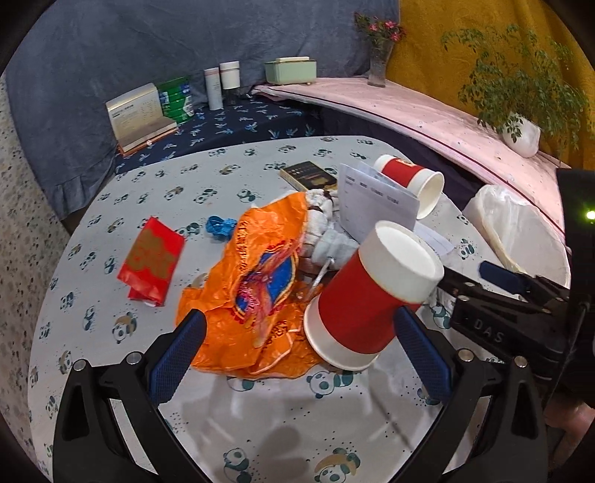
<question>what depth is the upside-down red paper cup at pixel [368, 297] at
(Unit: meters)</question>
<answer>~0.116 m</answer>
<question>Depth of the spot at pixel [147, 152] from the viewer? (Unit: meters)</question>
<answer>~0.539 m</answer>
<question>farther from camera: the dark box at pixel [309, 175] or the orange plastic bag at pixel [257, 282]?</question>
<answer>the dark box</answer>
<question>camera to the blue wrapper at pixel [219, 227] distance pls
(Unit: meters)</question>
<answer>~0.233 m</answer>
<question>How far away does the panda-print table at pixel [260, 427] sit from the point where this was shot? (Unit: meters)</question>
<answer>~0.123 m</answer>
